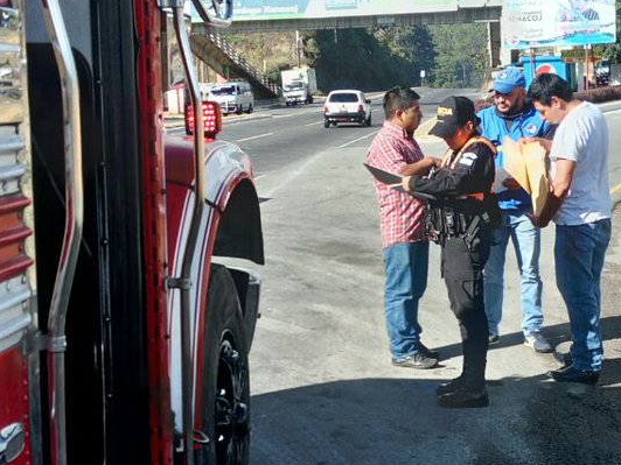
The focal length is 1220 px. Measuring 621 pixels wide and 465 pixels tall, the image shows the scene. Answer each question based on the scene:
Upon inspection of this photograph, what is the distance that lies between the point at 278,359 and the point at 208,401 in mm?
3698

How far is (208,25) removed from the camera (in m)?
4.23

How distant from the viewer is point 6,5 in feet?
8.33

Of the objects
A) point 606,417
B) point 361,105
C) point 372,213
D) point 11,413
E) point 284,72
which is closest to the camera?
point 11,413

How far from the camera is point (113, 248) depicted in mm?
3334

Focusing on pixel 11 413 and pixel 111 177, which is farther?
pixel 111 177

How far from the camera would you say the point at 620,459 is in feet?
18.8

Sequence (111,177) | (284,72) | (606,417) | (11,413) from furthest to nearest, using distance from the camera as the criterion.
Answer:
(284,72) > (606,417) > (111,177) > (11,413)

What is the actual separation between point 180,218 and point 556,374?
3976 millimetres

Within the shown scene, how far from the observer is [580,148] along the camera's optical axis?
22.7 feet

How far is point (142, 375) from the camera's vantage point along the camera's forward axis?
3.42 m

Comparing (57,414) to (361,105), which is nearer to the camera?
(57,414)

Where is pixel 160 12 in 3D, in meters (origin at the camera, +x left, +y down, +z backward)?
(0.42, -0.62, -3.48)

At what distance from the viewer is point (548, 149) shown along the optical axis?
24.0 ft

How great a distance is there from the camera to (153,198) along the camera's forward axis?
133 inches

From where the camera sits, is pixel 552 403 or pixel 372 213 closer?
pixel 552 403

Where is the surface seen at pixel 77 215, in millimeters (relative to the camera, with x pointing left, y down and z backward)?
(486, -36, -2585)

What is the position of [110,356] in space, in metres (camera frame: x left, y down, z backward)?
(0.55, 0.34, -3.39)

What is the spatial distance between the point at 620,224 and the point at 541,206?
26.3 feet

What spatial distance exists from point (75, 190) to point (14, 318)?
0.30 m

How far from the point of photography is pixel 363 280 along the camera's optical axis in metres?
10.6

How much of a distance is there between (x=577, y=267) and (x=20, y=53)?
16.5ft

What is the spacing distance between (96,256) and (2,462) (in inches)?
34.0
